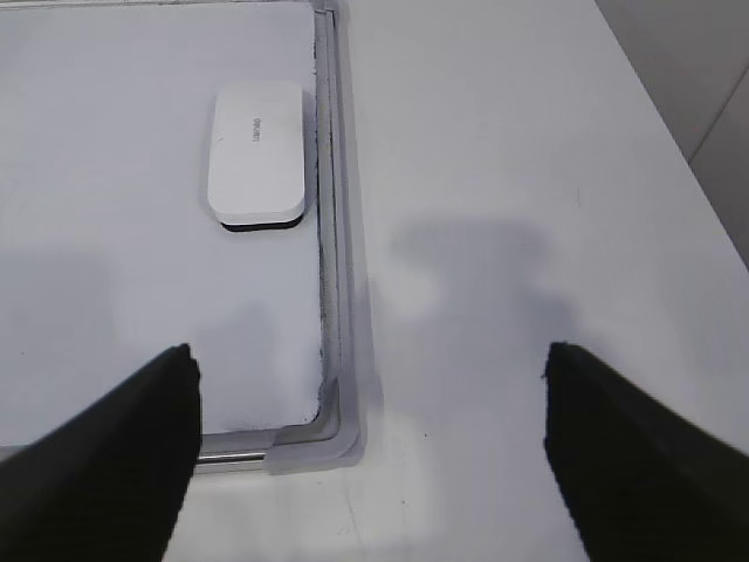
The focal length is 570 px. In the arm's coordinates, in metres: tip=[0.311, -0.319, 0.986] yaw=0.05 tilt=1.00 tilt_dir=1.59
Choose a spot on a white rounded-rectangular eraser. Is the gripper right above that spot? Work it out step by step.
White rounded-rectangular eraser: at (255, 169)
Spot straight below the gripper: (345, 528)
Offset right in the image ≈ -0.062 m
Offset up in the image ≈ 0.210 m
Image right, in the arm's axes = (cos(yaw), sin(yaw)) = (cos(0.05), sin(0.05)) = (0.999, 0.050)
Image up, in the arm's axes = (-sin(yaw), cos(yaw)) = (-0.050, 0.999)
Move = offset right · image right + offset up · image up = -0.062 · (0.999, 0.050) + 0.210 · (-0.050, 0.999) = (-0.072, 0.207) m
New position = tip + move = (0.311, -0.319) + (-0.072, 0.207) = (0.239, -0.112) m
Length of the move = √((-0.072)² + 0.207²) = 0.219 m
Lined up (within 0.02 m)? 0.219 ≥ 0.02, so no
